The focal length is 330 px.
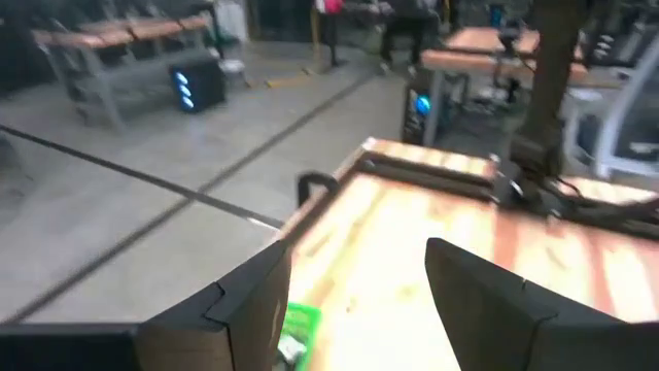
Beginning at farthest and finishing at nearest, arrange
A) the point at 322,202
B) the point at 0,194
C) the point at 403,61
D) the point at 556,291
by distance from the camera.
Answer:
the point at 403,61, the point at 0,194, the point at 322,202, the point at 556,291

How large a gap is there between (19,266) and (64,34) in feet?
7.477

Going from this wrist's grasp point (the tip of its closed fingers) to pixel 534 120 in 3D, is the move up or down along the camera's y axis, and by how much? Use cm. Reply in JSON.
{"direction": "up", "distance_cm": 14.0}

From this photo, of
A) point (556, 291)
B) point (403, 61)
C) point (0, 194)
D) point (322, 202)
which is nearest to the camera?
point (556, 291)

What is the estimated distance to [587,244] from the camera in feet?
1.951

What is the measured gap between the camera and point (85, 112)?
350.3 cm

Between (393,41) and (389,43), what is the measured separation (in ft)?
0.237

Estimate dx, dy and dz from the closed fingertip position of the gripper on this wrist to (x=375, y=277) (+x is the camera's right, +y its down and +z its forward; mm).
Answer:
(62, 127, 438)

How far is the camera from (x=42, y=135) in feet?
10.885

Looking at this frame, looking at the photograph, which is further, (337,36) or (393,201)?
(337,36)

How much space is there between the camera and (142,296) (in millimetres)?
1631

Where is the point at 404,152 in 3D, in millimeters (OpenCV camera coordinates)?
(196, -100, 905)

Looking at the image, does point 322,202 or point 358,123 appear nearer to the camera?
point 322,202

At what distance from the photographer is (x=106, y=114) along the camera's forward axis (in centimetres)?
359.0

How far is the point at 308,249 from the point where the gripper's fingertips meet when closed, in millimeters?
510

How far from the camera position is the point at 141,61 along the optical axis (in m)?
3.396

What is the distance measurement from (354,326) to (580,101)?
174.2 centimetres

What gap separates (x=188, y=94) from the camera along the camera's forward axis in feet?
11.716

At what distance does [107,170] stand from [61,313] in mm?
1501

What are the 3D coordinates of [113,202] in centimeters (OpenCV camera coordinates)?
(-154.9, 9.7, 234.9)

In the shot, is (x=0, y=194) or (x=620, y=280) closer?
(x=620, y=280)

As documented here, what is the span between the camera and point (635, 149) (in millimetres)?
1350

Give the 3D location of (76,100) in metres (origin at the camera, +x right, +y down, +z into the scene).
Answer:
(-2.683, -0.929, 3.467)

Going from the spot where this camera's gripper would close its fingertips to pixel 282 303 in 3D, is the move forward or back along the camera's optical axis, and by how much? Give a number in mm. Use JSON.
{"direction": "back", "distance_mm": 20}

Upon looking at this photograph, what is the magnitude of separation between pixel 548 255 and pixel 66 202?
2897mm

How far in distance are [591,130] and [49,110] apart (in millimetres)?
5086

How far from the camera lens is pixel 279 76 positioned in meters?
4.859
